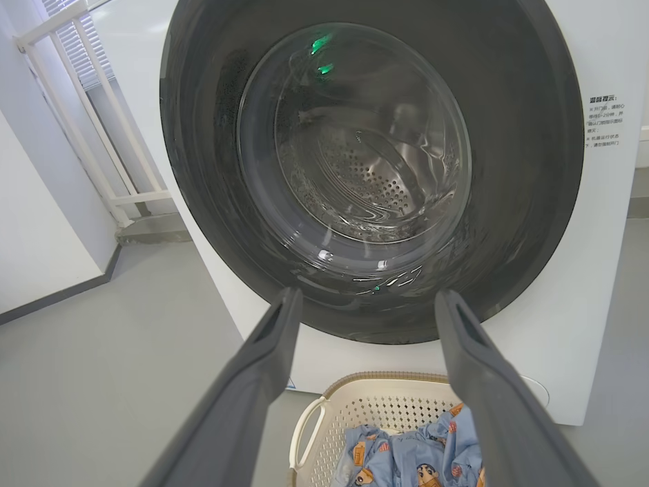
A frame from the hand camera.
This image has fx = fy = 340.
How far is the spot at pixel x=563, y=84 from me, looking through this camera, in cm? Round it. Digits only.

23

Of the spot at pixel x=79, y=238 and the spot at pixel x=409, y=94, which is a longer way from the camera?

spot at pixel x=79, y=238

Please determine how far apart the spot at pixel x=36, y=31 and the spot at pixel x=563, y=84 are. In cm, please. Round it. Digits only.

185

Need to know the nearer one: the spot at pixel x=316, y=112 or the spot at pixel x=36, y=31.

spot at pixel x=316, y=112

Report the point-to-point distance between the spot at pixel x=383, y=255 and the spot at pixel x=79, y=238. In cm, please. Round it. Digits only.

135

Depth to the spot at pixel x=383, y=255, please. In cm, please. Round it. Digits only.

45

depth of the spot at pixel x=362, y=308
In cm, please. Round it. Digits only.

44

